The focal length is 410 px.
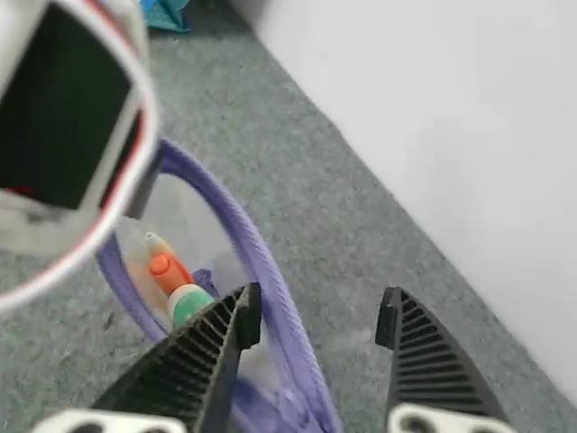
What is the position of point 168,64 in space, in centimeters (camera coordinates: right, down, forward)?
(-13.4, -17.2, 47.9)

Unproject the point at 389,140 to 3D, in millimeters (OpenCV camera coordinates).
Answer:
(121, -81, 464)

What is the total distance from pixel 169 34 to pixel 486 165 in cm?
39.3

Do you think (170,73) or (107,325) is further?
(170,73)

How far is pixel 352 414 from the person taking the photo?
33.4 centimetres

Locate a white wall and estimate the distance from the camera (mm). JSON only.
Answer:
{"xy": [433, 135], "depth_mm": 429}

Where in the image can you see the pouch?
[244, 234]

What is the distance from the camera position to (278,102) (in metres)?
0.509

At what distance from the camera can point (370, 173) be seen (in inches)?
19.20

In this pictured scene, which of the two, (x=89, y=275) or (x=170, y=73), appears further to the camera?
(x=170, y=73)

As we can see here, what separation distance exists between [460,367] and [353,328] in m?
0.299

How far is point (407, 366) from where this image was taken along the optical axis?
0.091 metres

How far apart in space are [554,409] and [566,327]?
3.22 inches

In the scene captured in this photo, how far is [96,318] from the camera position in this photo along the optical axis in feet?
0.996

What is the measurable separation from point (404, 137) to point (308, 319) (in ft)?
0.741

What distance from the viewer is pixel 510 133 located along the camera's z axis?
1.237ft

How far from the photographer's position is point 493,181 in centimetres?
40.6

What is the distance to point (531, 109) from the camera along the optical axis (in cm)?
35.8
